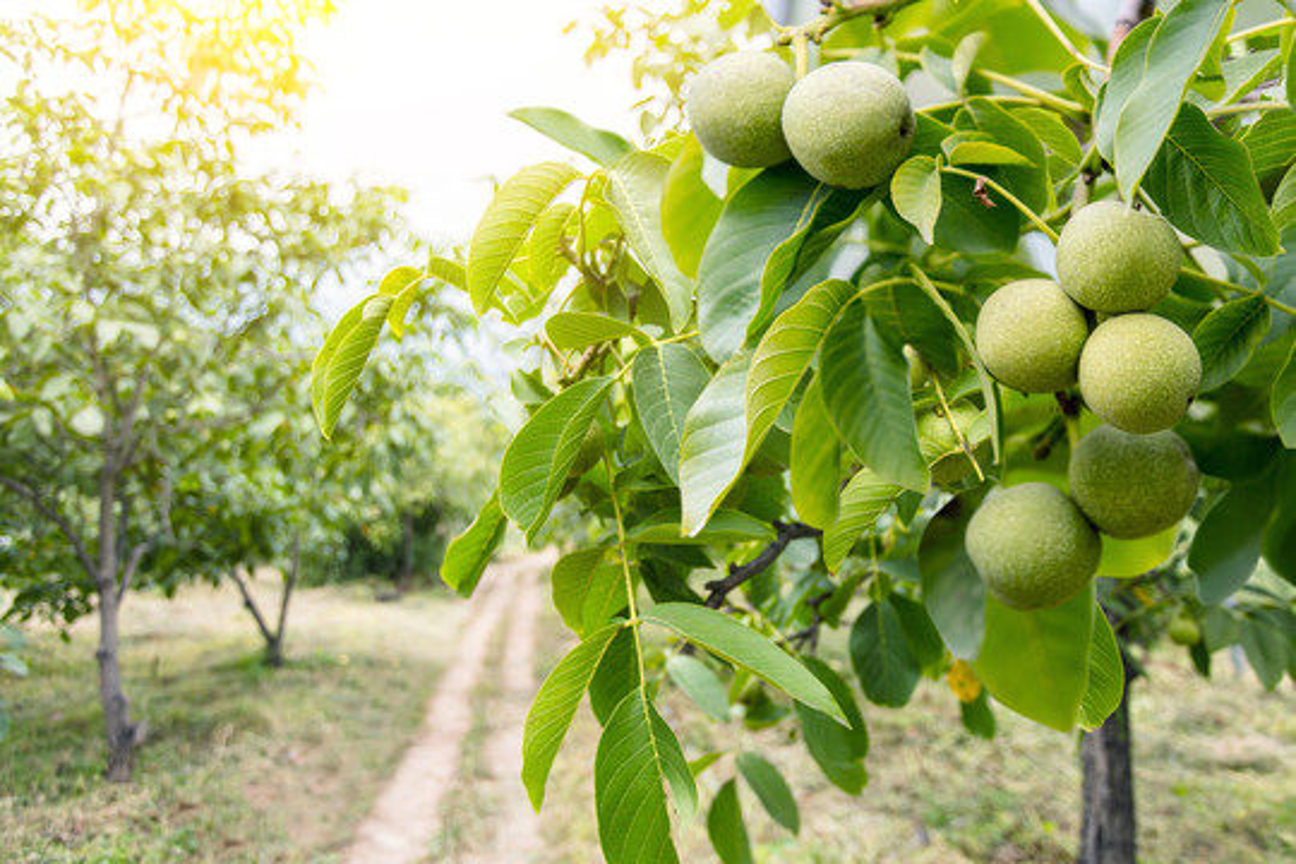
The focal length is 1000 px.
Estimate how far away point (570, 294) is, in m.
0.503
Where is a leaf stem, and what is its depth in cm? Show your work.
Location: (625, 560)
Endpoints: (601, 438), (642, 685)
Apparent size = √((642 − 601)² + (685 − 438)²) = 250 px
Actual size ≈ 11.4 cm
Distance from the camera = focal length × actual size / apparent size = 1000 × 11.4 / 250 = 45.6 cm
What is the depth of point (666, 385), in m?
0.426
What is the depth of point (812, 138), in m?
0.351
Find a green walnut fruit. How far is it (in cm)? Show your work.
Location: (848, 123)
Endpoints: (783, 109), (913, 140)
Apparent size = √((913 − 783)² + (140 − 109)²) = 134 px
Actual size ≈ 4.7 cm
Distance from the camera = focal length × actual size / apparent size = 1000 × 4.7 / 134 = 35.1 cm
